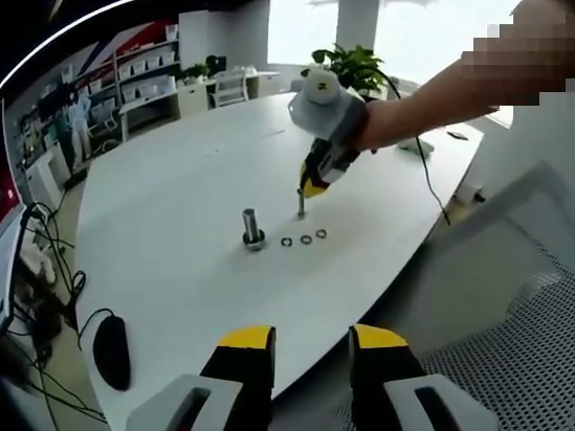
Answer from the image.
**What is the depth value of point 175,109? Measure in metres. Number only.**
3.027

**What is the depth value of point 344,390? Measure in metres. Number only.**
0.187

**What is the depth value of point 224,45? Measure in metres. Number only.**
4.157

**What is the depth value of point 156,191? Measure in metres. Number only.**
0.497

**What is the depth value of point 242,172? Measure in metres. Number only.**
0.538

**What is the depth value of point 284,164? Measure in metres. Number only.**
0.560

